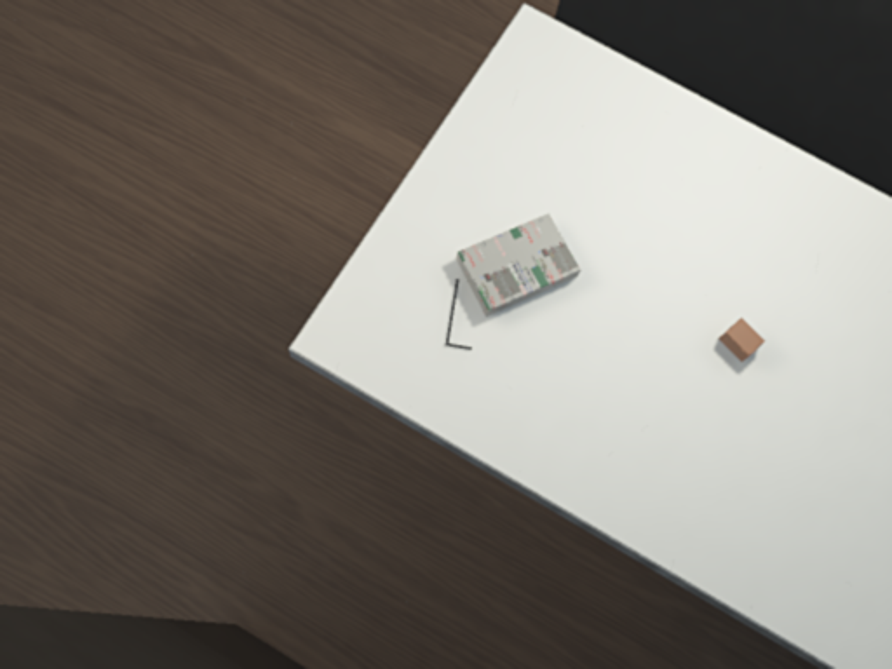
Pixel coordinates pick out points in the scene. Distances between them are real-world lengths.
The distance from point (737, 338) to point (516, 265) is 244 mm.
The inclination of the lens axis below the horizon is 71°.
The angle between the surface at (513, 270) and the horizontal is 0°.
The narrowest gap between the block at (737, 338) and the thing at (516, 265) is 164 mm.
